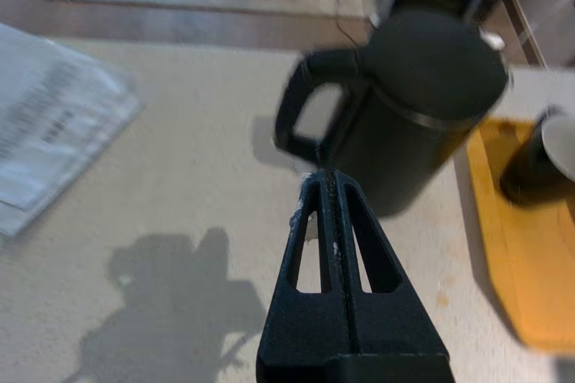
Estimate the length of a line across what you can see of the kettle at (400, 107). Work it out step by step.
True size ~ 13.8 cm
Opposite edges: (329, 50), (454, 151)
Apparent size = sqrt((454 - 329)**2 + (151 - 50)**2) = 161 px
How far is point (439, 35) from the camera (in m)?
0.291
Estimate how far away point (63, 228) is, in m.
0.375
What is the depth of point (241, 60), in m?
0.499
